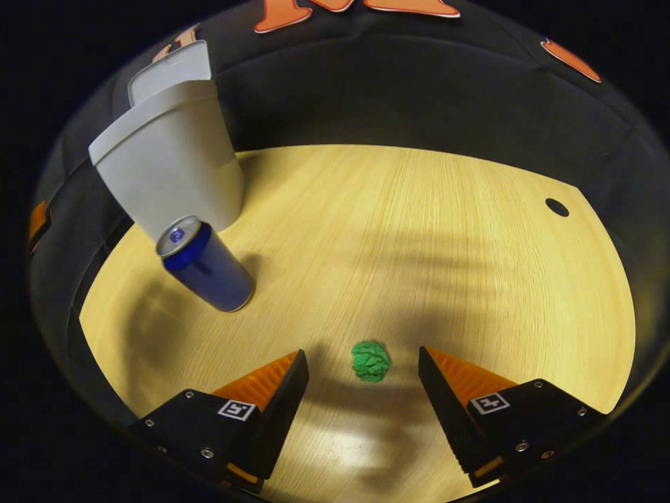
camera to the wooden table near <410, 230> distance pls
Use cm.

roughly 26.6 cm

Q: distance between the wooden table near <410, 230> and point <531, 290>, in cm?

roughly 17.5 cm

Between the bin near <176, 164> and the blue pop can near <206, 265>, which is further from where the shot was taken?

the bin

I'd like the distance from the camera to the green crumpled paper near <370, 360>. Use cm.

roughly 16.9 cm

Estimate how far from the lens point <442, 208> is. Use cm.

roughly 28.4 cm

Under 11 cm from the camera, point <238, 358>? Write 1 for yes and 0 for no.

0

